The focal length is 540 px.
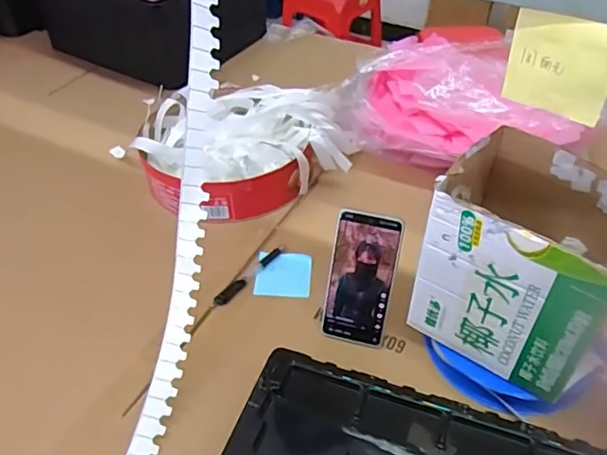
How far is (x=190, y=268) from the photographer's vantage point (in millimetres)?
603

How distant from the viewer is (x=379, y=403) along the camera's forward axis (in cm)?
52.9

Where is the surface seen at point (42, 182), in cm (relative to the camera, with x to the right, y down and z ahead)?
(-60.3, -10.4, 127.7)

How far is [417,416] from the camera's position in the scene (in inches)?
20.49

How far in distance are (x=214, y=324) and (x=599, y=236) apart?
0.47 metres

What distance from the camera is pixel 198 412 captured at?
605 millimetres

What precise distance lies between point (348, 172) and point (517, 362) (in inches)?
16.90

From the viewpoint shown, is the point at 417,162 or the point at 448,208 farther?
the point at 417,162

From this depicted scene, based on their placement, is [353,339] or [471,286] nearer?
[471,286]

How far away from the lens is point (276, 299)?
73.6cm

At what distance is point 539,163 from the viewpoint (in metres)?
0.57

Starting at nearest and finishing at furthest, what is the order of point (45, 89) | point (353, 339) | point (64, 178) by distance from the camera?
point (353, 339)
point (45, 89)
point (64, 178)

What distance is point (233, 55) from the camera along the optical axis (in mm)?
1241

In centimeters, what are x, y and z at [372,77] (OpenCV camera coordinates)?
(12.7, -27.4, 98.2)

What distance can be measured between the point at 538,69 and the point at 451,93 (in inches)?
21.10

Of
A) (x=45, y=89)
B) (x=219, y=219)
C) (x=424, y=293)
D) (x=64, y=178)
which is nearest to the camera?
(x=424, y=293)

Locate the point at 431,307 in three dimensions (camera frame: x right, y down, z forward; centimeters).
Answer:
(14.4, 9.1, 60.4)

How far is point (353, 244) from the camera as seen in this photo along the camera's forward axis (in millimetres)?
646

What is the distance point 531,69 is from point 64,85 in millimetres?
1059

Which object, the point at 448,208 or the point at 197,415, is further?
the point at 197,415

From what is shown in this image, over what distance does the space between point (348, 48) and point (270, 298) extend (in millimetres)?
799

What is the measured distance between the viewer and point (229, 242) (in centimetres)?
84.4

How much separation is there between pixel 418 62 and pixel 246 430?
0.74 metres
